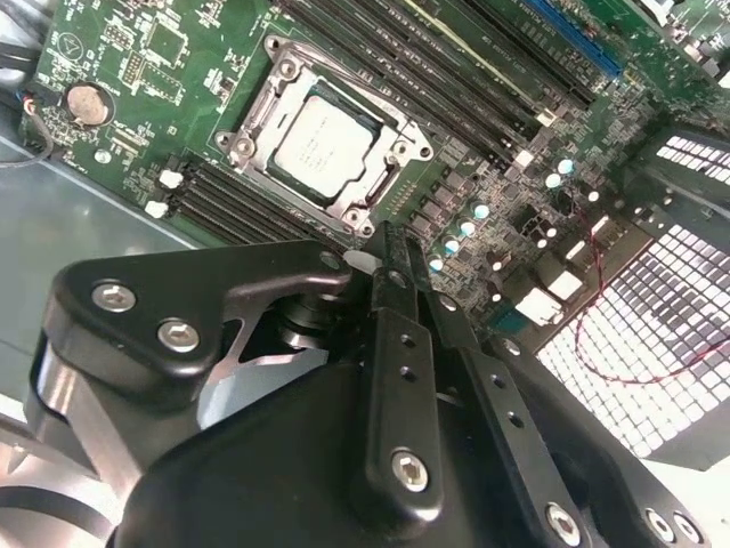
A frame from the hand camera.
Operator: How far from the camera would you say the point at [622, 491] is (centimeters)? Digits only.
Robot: 8
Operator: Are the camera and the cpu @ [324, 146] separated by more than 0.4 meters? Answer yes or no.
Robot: No
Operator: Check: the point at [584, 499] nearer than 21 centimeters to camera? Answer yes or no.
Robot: Yes
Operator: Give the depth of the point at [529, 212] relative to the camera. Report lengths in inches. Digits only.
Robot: 10
